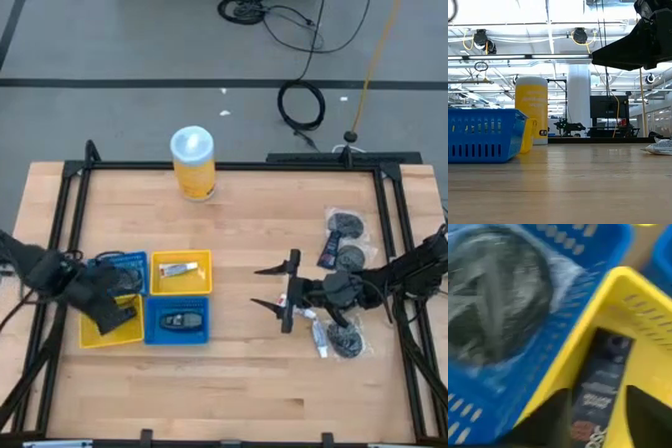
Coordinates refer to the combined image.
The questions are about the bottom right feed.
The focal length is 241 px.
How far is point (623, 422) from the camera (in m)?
0.193
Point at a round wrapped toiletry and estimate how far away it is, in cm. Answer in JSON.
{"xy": [483, 294], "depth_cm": 16.3}
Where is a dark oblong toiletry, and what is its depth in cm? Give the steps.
Pixel: (598, 392)
Opposite edges: (573, 389), (614, 401)
Apparent size = √((614 − 573)² + (401 − 389)²) = 43 px
Physical size ≈ 3.0 cm
Distance from the camera = focal length × physical size / apparent size = 241 × 3.0 / 43 = 16.8 cm
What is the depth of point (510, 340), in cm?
17.1
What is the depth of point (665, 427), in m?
0.068
